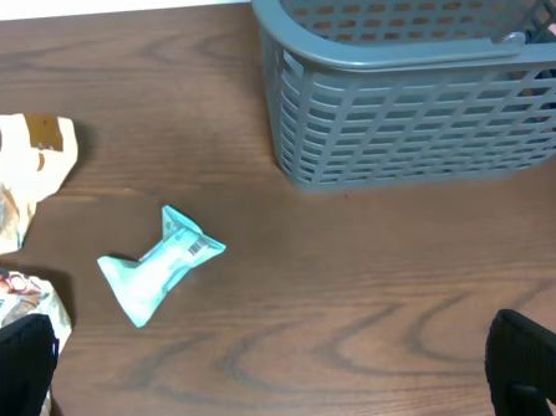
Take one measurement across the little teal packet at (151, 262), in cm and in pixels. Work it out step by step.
Actual size ≈ 11.8 cm
Endpoints: (115, 297), (195, 222)
Apparent size = √((195 − 115)² + (297 − 222)²) = 110 px
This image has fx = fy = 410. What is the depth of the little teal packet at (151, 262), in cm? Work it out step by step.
Depth = focal length × actual size / apparent size = 410 × 11.8 / 110 = 44.0 cm
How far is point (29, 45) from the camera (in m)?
0.627
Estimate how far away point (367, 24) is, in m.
0.577
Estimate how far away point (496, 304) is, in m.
0.464
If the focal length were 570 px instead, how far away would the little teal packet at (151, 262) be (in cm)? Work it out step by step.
Depth = focal length × actual size / apparent size = 570 × 11.8 / 110 = 61.1 cm
